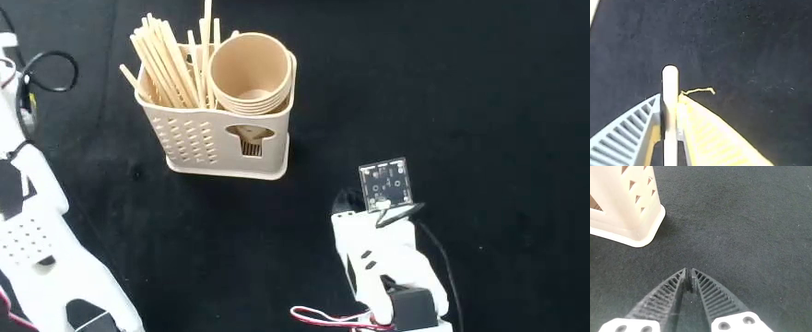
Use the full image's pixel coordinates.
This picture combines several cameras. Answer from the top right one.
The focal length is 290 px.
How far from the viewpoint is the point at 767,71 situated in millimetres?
195

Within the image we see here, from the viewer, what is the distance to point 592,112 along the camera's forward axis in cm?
20.5

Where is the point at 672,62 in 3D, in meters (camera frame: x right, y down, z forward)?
(-0.019, -0.014, 0.192)

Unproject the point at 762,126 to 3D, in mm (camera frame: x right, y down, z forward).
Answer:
(43, 30, 210)

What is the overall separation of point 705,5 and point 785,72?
0.070 m

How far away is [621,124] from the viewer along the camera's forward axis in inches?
4.29

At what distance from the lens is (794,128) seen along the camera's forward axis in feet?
0.693

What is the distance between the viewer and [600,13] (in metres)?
0.178

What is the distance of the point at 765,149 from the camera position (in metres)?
0.217

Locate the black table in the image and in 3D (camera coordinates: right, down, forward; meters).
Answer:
(788, 5), at (0.054, -0.048, 0.180)

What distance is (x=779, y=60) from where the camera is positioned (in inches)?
7.59

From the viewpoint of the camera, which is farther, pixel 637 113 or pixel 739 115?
pixel 739 115

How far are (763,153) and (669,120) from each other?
0.109 m

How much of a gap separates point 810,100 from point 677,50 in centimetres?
9.7

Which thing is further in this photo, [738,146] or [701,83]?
[701,83]

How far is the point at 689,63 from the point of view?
192 mm

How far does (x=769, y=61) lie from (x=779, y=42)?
14 mm
